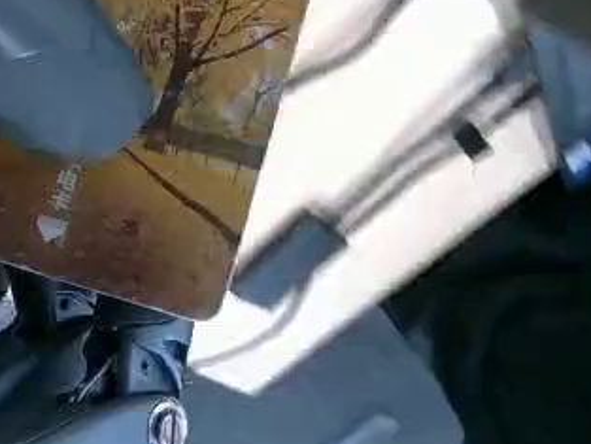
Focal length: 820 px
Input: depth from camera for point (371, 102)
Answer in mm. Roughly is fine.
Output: 461 millimetres
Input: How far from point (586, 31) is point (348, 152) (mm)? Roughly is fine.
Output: 132 millimetres
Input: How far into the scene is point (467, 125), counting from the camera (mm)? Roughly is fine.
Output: 524 millimetres
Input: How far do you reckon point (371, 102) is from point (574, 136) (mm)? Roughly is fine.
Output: 200 millimetres
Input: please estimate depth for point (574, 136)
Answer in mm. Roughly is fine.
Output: 600 millimetres
